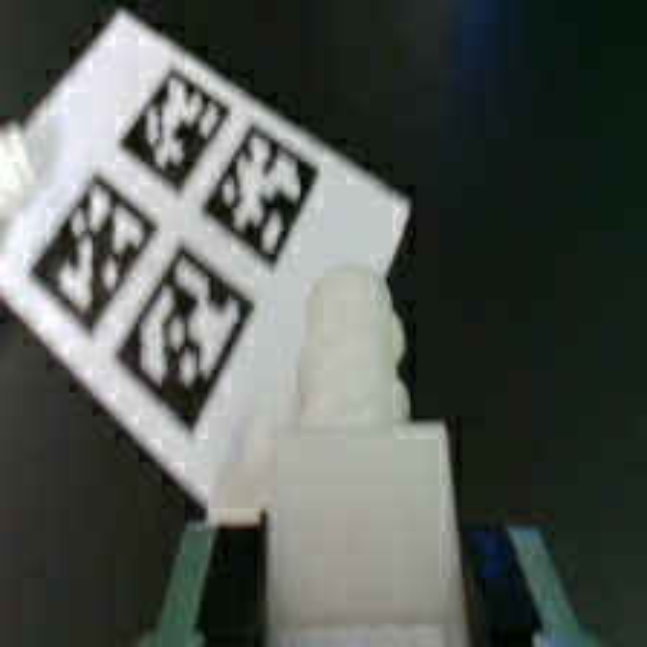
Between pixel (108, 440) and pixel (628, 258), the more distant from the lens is pixel (628, 258).
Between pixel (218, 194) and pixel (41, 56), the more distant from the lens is pixel (41, 56).
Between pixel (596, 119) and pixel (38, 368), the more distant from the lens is pixel (596, 119).
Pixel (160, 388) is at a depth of twenty centimetres.
